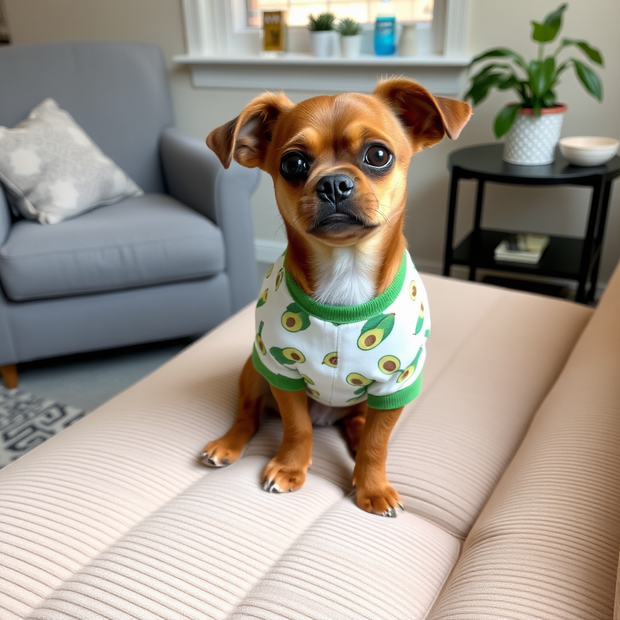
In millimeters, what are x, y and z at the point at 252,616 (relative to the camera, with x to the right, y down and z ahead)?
(-72, 379, 738)

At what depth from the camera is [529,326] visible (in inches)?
57.1

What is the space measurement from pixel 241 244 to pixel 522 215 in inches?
49.3

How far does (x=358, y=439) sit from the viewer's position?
1.13m

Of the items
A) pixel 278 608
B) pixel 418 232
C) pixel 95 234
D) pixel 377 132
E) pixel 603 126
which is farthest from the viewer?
pixel 418 232

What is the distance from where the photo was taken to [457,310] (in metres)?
1.53

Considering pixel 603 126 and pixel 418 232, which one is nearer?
pixel 603 126

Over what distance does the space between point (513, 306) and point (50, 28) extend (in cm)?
303

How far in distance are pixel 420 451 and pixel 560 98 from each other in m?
1.84

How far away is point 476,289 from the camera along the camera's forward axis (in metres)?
1.66

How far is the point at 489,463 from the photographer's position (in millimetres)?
1050

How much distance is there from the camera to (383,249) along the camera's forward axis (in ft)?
3.13

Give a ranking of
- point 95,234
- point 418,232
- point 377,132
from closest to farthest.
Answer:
point 377,132 < point 95,234 < point 418,232

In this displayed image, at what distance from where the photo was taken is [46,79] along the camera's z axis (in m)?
2.46

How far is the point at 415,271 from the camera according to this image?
1076mm

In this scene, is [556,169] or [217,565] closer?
[217,565]

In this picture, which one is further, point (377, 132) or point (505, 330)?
point (505, 330)

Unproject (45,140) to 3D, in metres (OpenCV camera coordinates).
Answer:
(-0.96, -0.61, 2.15)

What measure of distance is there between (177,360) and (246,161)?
55 cm

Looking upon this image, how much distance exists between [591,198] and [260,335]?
63.2 inches

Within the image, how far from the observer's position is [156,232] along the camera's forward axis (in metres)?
1.96

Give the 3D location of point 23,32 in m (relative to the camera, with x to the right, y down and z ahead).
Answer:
(-1.63, -1.58, 3.38)

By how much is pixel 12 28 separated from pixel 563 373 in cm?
358
